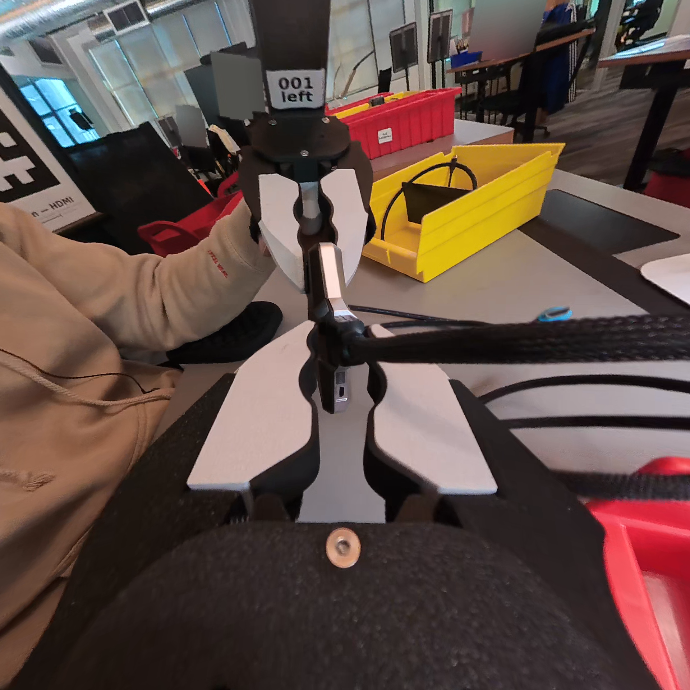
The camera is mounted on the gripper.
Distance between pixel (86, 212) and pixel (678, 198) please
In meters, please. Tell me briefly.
Straight line: 2.423 meters.
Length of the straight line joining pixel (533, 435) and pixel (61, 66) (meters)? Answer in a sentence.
They're about 7.689 meters apart.
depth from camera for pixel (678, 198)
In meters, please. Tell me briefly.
1.446 meters from the camera.
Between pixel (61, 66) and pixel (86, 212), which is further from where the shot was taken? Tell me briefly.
Pixel (61, 66).
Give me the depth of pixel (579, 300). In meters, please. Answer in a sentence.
It's roughly 0.334 meters from the lens.
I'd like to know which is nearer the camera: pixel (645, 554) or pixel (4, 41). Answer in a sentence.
That would be pixel (645, 554).
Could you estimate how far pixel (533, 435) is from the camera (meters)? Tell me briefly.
0.237 meters.
